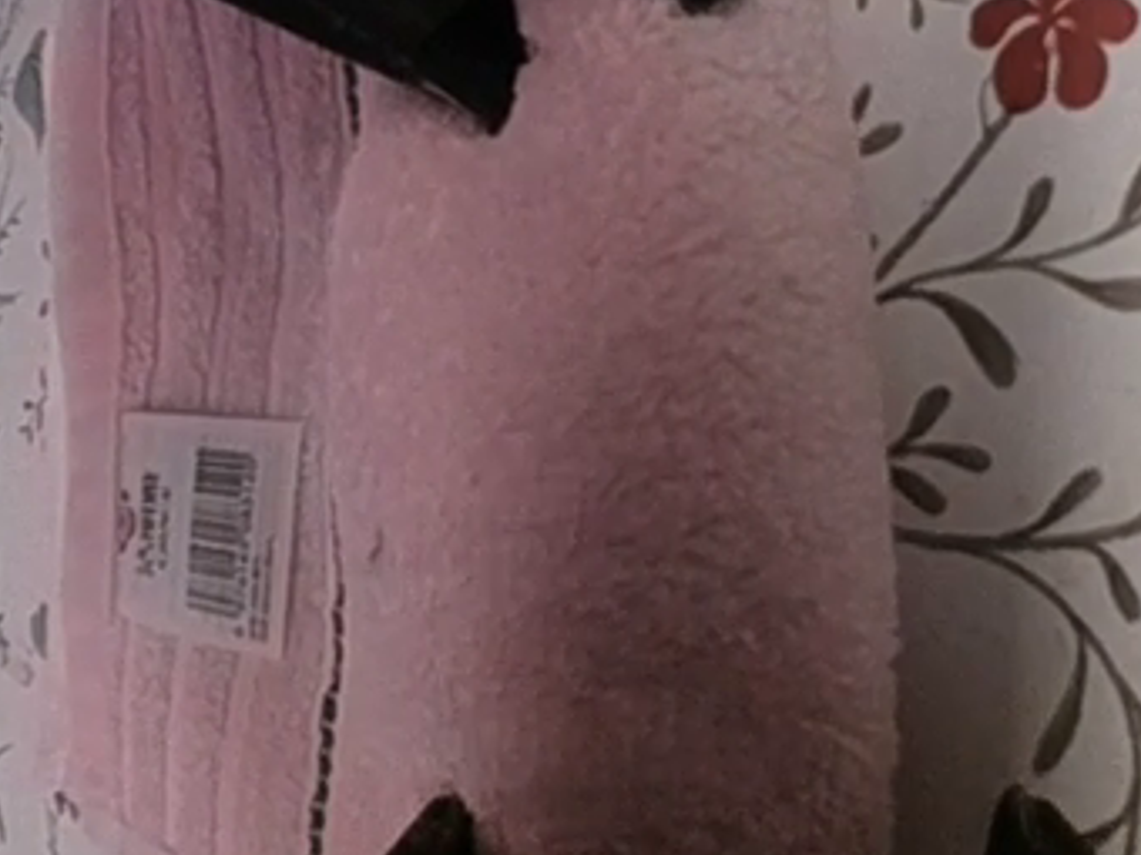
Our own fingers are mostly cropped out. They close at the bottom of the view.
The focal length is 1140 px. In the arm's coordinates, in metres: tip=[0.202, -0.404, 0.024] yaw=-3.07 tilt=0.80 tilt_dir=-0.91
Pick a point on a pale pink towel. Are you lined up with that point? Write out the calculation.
Pale pink towel: at (186, 206)
Where the gripper would land if it went straight down: (743, 850)
Gap right in the image ~ -0.117 m
Gap up in the image ~ 0.079 m
Image right, in the arm's axes = (cos(yaw), sin(yaw)) = (cos(-3.07), sin(-3.07)) = (-0.997, -0.072)
Image up, in the arm's axes = (-sin(yaw), cos(yaw)) = (0.072, -0.997)
Move = gap right * image right + gap up * image up = -0.117 * (-0.997, -0.072) + 0.079 * (0.072, -0.997) = (0.122, -0.070) m
Goal = tip + move = (0.202, -0.404) + (0.122, -0.070) = (0.324, -0.474) m
Distance to move = sqrt(0.122**2 + (-0.070)**2) = 0.141 m
Lined up (within 0.02 m)? 0.141 >= 0.02, so no
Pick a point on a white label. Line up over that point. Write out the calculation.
White label: at (206, 487)
Where the gripper would land if it went straight down: (743, 850)
Gap right in the image ~ -0.109 m
Gap up in the image ~ 0.032 m
Image right, in the arm's axes = (cos(yaw), sin(yaw)) = (cos(-3.07), sin(-3.07)) = (-0.997, -0.072)
Image up, in the arm's axes = (-sin(yaw), cos(yaw)) = (0.072, -0.997)
Move = gap right * image right + gap up * image up = -0.109 * (-0.997, -0.072) + 0.032 * (0.072, -0.997) = (0.111, -0.024) m
Goal = tip + move = (0.202, -0.404) + (0.111, -0.024) = (0.313, -0.428) m
Distance to move = sqrt(0.111**2 + (-0.024)**2) = 0.114 m
Lined up before the move (within 0.02 m)? 0.114 >= 0.02, so no
